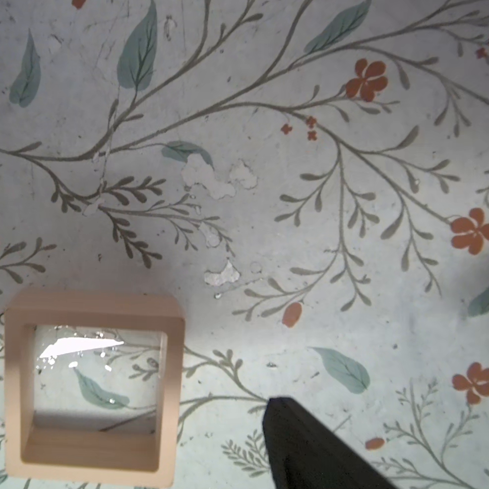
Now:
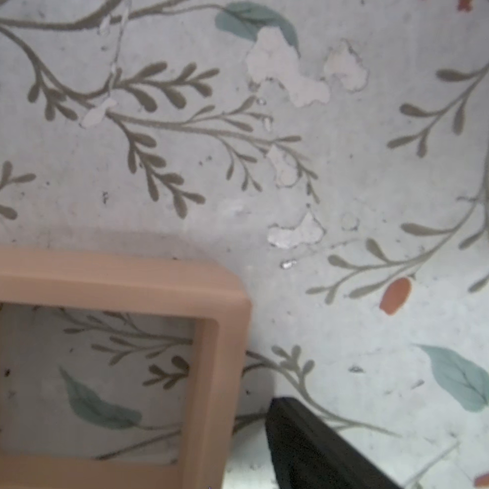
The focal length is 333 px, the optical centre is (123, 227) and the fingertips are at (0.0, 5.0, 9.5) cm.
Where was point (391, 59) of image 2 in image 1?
[271, 169]
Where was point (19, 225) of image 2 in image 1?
[46, 276]
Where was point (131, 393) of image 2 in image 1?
[121, 384]
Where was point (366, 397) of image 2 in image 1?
[281, 384]
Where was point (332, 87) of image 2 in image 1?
[235, 186]
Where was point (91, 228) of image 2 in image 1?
[92, 276]
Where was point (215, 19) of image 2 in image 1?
[161, 151]
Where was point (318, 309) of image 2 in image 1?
[241, 324]
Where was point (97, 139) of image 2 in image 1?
[94, 222]
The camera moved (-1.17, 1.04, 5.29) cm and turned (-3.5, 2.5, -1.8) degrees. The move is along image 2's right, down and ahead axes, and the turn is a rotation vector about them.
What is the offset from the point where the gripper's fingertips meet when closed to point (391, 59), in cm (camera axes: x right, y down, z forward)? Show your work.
Match in image 1: (271, 169)
Lens distortion: small
Corrected for the turn = (271, 169) rotated by (3.5, -2.5, 1.8) degrees = (258, 154)
Disparity in x = 258 - 391 = -133 px
Pixels from centre = 258 - 123 = 135 px
Depth = (focal length * move right - pixels from centre * move ahead) / disparity = (333 * (-1.17) - 135 * 5.29) / (-133) = (-389.61 - 714.15) / (-133) = -1103.76 / (-133) = 8.3 cm
Right of the camera ≈ 6.7 cm
Down from the camera ≈ -3.9 cm
From the fingertips = (right, down, depth) - fingertips = (6.7, -3.9, 8.3) - (0.0, 5.0, 9.5) = (6.7, -8.9, -1.2) cm
Between the fingers? no
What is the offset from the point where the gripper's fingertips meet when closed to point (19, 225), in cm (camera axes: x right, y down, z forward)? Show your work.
Match in image 1: (46, 276)
Lens distortion: small, but non-square pixels can throw off triangulation
Depth ≈ 8.9 cm
Right of the camera = (x - centre x) * depth / focal length = (19 - 123) * 8.9 / 333 = -2.8 cm
Down from the camera = (y - centre y) * depth / focal length = (225 - 227) * 8.9 / 333 = -0.1 cm
From the fingertips = (right, down, depth) - fingertips = (-2.8, -0.1, 8.9) - (0.0, 5.0, 9.5) = (-2.8, -5.1, -0.6) cm
Between the fingers? no
